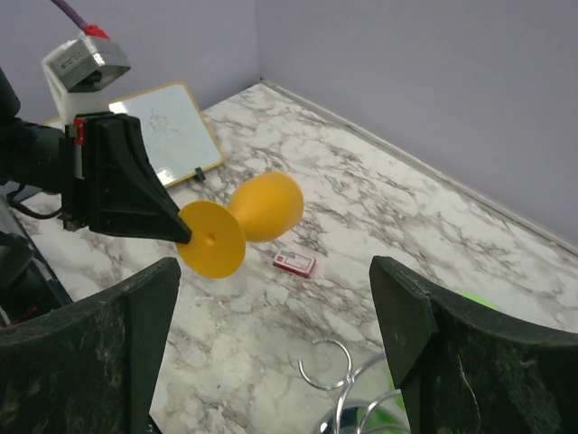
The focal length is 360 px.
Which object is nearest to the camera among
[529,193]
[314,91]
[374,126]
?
[529,193]

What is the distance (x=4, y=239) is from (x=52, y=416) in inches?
22.59

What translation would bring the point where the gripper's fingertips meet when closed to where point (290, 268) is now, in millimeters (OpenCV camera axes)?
(6, 69, 480)

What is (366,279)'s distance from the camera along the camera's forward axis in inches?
24.79

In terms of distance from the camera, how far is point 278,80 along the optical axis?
105.0 centimetres

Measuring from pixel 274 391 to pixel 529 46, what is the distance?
2.201 feet

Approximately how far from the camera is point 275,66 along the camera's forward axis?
1025 millimetres

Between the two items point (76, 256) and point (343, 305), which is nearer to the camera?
point (343, 305)

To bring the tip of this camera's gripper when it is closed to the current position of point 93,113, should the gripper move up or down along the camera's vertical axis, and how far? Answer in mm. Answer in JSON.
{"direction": "up", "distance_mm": 105}

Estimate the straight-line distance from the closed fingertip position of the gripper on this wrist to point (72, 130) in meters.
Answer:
0.228

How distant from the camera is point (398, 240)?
685mm

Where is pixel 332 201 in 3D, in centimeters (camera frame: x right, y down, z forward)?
(8.9, -3.7, 75.0)

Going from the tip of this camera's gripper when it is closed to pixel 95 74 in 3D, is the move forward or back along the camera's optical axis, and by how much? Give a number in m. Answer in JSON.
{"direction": "forward", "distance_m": 0.115}

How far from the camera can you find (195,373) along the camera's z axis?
52.6cm

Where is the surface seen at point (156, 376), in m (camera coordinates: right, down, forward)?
(-0.047, 0.055, 0.123)

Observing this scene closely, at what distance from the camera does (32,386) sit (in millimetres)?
62

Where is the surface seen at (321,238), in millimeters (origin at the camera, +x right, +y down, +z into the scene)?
(59, 38, 688)

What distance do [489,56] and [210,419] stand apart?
0.737 meters

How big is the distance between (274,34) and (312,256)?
64.5 centimetres

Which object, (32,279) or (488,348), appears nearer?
(488,348)

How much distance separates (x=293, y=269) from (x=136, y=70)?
1.966ft

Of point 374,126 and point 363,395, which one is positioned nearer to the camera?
point 363,395

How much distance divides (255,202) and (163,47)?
65.2 cm

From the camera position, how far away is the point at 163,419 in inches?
19.19

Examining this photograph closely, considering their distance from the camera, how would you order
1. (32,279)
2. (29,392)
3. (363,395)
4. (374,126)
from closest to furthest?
(29,392) < (363,395) < (32,279) < (374,126)

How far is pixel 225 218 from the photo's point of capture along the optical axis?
12.51 inches

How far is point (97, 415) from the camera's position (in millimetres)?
83
